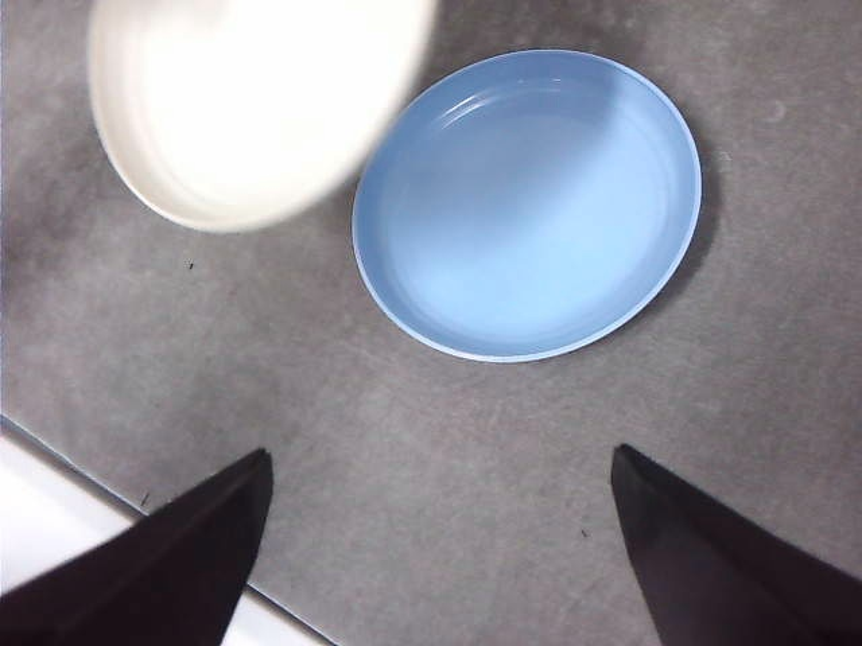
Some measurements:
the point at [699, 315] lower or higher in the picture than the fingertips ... higher
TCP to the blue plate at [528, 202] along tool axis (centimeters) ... 26.6
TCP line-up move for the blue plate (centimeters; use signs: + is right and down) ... (5.2, -0.6)
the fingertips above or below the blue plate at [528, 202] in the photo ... below
